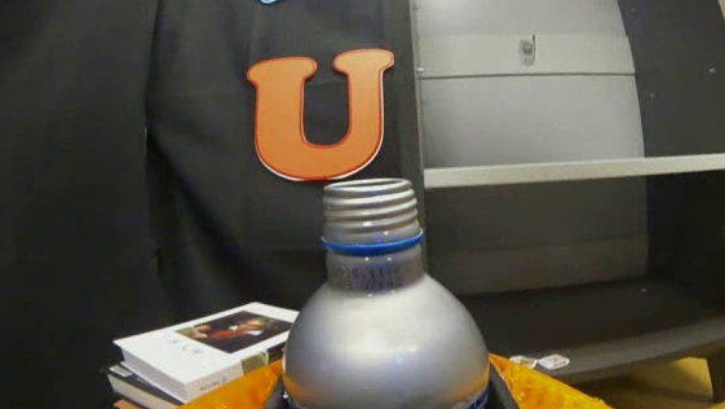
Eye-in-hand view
Need depth of the surface at (388, 95) from the camera. (in cm) -> About 77.2 cm.
What's the range from the camera to the surface at (407, 366) (cm)? -> Estimated at 9.0 cm.
Which lies at the greater depth: the surface at (308, 375) or the surface at (714, 232)? -> I'd go with the surface at (714, 232).
what depth is the surface at (164, 177) at
(in cm) -> Looks like 85.7 cm.
Give me the depth of the surface at (627, 379). (in cm) -> Roughly 43.3 cm from the viewpoint.
How far is the surface at (529, 272) from where the picture was taken (cm)? -> The depth is 55.7 cm.
